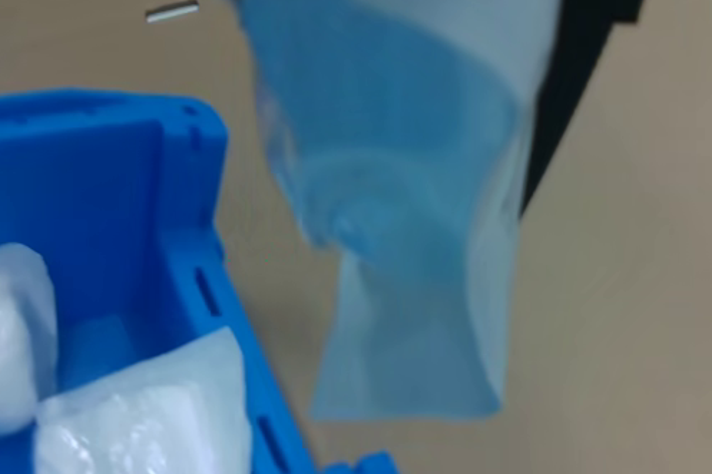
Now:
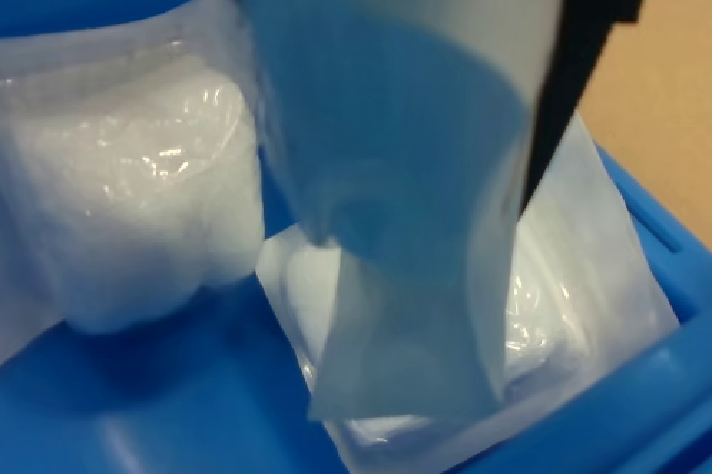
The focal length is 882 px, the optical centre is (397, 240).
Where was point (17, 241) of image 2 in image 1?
out of view
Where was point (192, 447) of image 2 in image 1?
out of view
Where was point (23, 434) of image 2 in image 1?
out of view
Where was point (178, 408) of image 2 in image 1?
out of view
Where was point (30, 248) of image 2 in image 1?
out of view
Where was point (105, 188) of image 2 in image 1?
out of view
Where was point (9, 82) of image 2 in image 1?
out of view
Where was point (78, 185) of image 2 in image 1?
out of view
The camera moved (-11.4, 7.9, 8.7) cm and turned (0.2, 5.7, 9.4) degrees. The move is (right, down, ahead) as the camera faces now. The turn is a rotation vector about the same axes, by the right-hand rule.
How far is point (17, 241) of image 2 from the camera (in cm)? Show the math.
Match in image 1: out of view, so can't triangulate
Depth by eye ≈ 18.5 cm
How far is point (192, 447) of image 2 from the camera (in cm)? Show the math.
Match in image 1: out of view, so can't triangulate
Depth by eye ≈ 20.0 cm
